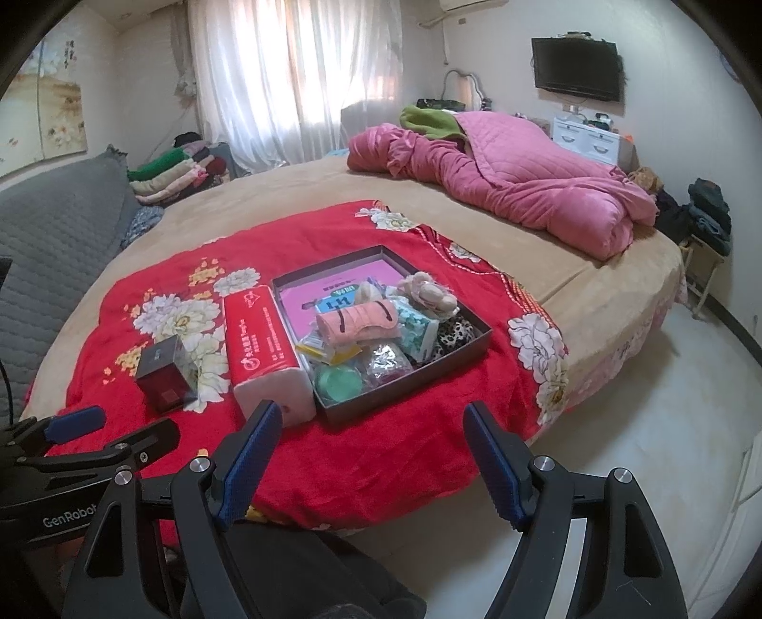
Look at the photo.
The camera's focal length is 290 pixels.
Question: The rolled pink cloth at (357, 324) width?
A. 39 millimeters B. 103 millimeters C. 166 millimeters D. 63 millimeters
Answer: A

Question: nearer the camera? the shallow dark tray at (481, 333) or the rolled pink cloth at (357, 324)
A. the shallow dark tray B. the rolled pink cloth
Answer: B

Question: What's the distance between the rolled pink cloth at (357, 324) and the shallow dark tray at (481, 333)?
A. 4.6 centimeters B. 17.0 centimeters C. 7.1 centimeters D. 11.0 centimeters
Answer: B

